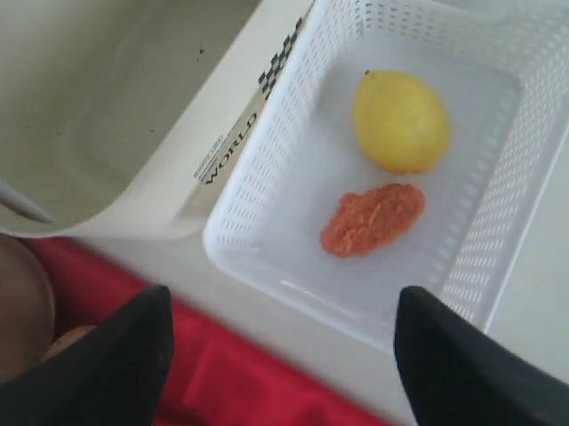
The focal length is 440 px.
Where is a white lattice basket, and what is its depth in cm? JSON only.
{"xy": [496, 71], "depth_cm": 30.7}
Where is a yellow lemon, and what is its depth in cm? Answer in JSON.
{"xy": [402, 120], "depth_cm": 26.4}
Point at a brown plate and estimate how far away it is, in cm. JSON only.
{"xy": [27, 296], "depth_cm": 32.8}
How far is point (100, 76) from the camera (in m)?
0.360
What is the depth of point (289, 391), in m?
0.284
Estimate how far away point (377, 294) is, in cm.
29.6
